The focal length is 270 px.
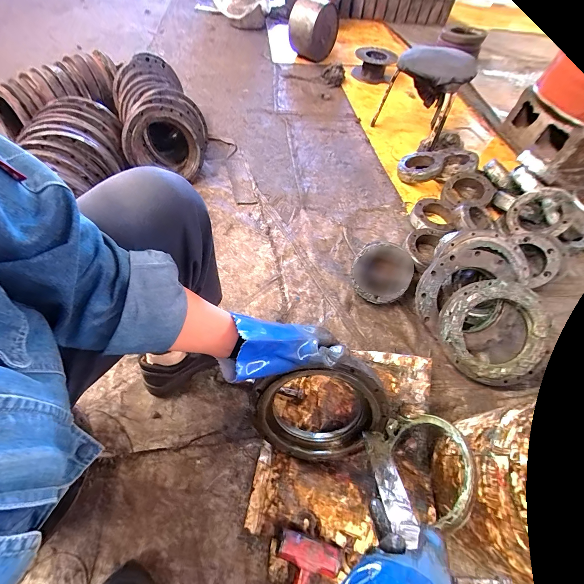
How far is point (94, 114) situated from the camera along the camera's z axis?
837 millimetres

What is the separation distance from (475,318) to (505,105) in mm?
1212

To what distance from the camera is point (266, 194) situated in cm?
101.5

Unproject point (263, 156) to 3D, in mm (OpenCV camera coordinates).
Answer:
(-122, -579, 1167)

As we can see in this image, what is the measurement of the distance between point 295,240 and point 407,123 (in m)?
0.86

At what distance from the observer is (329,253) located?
862 millimetres

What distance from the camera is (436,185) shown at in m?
0.99

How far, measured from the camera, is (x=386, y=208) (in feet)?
3.14

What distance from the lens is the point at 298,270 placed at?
82.0cm

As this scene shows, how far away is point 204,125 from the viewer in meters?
1.03

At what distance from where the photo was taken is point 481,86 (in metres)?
1.19

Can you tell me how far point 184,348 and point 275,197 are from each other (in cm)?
78.9

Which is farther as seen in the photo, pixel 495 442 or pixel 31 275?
pixel 495 442

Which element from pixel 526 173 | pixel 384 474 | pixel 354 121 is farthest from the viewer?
pixel 354 121

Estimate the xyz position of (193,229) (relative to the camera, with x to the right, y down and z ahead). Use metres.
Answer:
(-0.117, -0.074, 0.324)

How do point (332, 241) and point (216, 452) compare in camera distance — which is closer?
point (216, 452)

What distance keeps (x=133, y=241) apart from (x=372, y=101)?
157.3 centimetres

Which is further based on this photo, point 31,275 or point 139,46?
point 139,46

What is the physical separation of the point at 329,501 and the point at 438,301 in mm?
521

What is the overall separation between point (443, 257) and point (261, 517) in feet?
2.23

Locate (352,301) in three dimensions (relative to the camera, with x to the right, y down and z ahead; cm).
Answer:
(16.8, 2.5, 76.5)

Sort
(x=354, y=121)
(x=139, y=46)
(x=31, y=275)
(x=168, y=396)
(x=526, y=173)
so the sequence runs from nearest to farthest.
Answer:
(x=31, y=275) → (x=168, y=396) → (x=526, y=173) → (x=354, y=121) → (x=139, y=46)

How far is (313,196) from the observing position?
3.335ft
